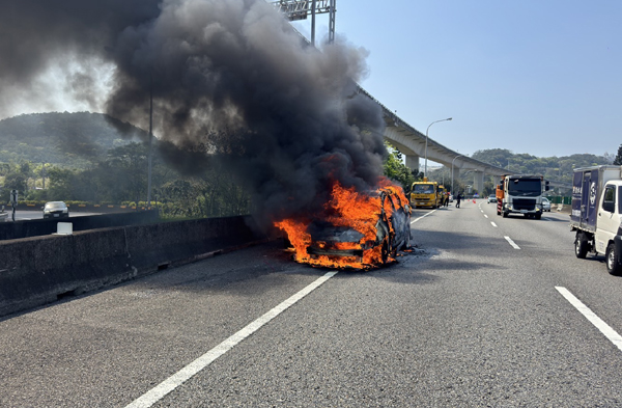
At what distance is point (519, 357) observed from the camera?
4.21 meters

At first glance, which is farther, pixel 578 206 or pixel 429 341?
pixel 578 206

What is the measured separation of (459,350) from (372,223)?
4.64 metres

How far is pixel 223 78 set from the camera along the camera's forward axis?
1380 cm

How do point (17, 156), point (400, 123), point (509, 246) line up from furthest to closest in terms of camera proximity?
1. point (17, 156)
2. point (400, 123)
3. point (509, 246)

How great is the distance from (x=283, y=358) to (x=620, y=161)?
3238 inches

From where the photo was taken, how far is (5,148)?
7406cm

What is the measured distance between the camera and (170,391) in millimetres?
3344

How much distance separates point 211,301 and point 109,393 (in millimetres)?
2855

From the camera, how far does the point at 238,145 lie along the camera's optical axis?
14.8 meters

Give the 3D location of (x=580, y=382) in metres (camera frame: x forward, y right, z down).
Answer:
(3.63, 2.11, 1.40)

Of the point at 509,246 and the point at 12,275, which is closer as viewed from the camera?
the point at 12,275

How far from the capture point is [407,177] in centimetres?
4875

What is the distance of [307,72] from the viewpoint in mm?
14398

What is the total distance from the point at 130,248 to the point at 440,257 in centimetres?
668

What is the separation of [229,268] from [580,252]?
8.09m

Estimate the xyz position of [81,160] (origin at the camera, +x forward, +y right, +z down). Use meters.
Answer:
(66.56, -32.91, -6.24)

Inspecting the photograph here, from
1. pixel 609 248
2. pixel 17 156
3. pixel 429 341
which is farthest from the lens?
pixel 17 156

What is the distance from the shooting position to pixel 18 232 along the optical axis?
1139 centimetres

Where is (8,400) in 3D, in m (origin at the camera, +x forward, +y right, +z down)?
(3.21, -2.09, 1.35)

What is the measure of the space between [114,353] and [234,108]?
11.3 m

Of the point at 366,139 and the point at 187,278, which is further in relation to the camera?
the point at 366,139

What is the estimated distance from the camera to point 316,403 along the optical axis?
10.5ft
